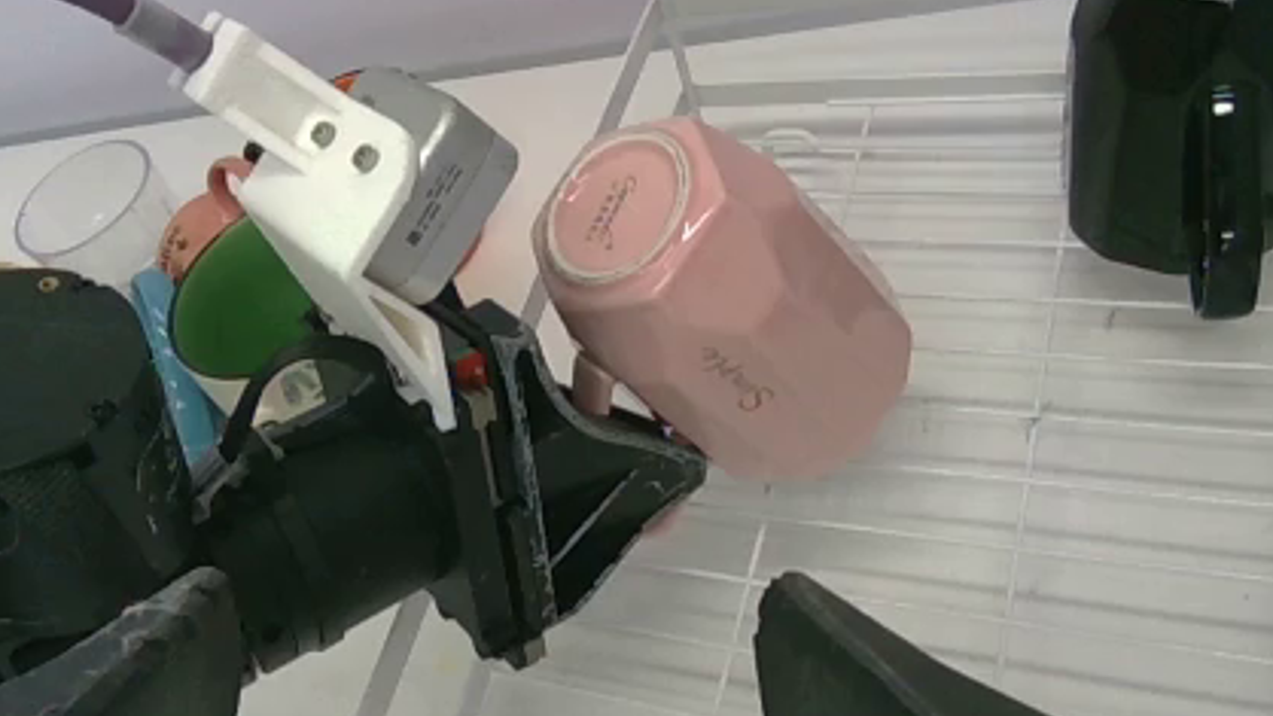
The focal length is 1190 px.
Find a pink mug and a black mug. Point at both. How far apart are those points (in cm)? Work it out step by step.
Pink mug: at (698, 278), depth ≈ 31.2 cm
Black mug: at (1213, 16), depth ≈ 34.2 cm
Gap in the image plane ≈ 17.5 cm
Depth gap = 34.2 − 31.2 = 3.0 cm
Total distance = √(gap in the image plane² + depth gap²) = √(17.5² + 3.0²) = 17.8 cm
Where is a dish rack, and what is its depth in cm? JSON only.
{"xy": [1119, 507], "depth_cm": 42.4}
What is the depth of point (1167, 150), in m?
0.38
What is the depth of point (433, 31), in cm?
72.1
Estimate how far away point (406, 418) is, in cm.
29.6
